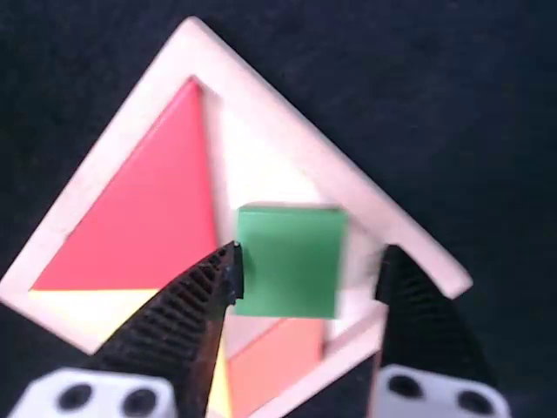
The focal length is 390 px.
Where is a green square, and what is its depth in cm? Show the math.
Position in the image: (290, 259)
Edges: (290, 317), (293, 206)
Size in the image = √((293 − 290)² + (317 − 206)²) = 111 px
True size ≈ 4.0 cm
Distance from the camera = focal length × true size ÷ size in the image = 390 × 4.0 ÷ 111 = 14.1 cm
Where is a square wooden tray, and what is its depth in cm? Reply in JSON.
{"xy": [261, 97], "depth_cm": 11.3}
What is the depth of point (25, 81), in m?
0.12
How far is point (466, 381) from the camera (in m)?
0.08
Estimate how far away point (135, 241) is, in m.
0.13
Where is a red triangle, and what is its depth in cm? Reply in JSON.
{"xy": [140, 199], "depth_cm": 12.8}
